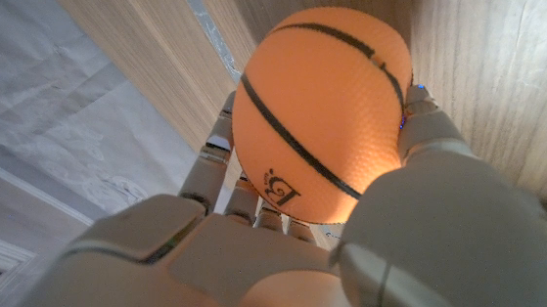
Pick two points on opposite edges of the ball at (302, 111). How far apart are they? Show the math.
True size ≈ 7.8 cm
Edges: (233, 103), (400, 124)
Size in the image = sqrt((400 - 233)^2 + (124 - 103)^2) = 168 px
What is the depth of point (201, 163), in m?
0.111
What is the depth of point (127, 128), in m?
0.389
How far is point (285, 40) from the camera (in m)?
0.097
